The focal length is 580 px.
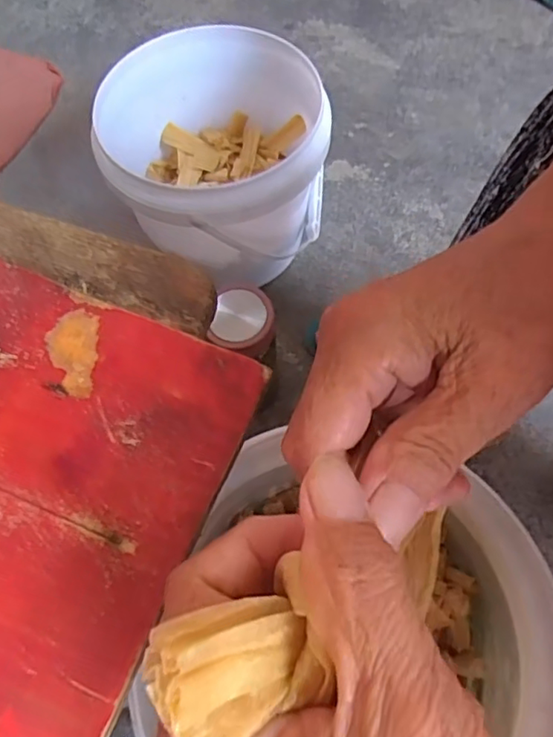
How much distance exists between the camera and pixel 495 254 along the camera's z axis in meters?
0.176

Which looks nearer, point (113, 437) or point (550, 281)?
point (550, 281)

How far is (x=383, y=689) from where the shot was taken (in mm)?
124

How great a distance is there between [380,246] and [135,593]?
2.143 ft

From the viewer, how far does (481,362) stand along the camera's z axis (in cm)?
16.8

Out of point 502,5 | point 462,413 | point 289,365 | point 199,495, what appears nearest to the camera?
point 462,413

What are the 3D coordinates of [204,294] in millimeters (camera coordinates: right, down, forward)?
(-32, -34, 254)

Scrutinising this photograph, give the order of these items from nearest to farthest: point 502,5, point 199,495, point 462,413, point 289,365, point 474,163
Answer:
point 462,413 < point 199,495 < point 289,365 < point 474,163 < point 502,5

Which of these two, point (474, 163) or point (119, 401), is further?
point (474, 163)

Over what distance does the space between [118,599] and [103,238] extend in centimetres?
15.5

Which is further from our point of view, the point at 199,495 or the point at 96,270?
the point at 96,270

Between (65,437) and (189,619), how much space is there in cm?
11.2

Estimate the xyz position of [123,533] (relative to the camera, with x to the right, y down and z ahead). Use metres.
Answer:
(-0.054, 0.055, 0.205)

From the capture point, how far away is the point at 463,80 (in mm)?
892

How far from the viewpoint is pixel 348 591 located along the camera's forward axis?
0.428 feet

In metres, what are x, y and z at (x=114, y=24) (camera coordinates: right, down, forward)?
(-0.290, -0.618, 0.954)

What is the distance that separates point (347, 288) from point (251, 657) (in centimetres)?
64.1

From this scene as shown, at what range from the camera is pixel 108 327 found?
234 mm

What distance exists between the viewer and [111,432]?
0.218 m

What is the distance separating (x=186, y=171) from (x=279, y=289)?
19.1cm

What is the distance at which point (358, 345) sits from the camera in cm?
16.9

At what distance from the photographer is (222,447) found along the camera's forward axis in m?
0.217

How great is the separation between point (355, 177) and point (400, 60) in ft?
0.873
